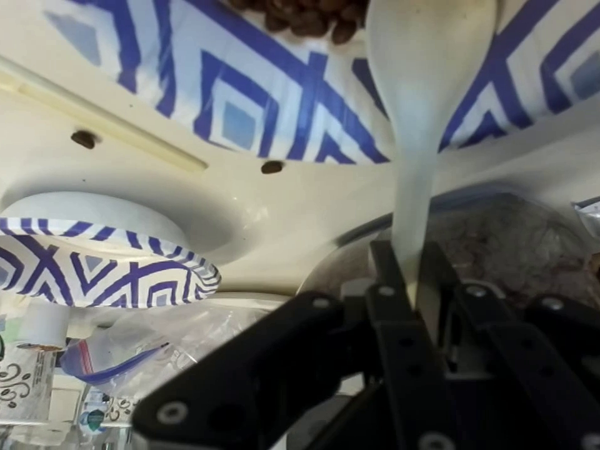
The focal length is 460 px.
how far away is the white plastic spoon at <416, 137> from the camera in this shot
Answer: It's about 0.140m away.
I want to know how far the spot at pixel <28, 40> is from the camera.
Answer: It's 0.161m away.
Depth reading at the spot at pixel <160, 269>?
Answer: Looks like 0.341m.
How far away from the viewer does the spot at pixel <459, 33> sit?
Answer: Depth: 0.128m.
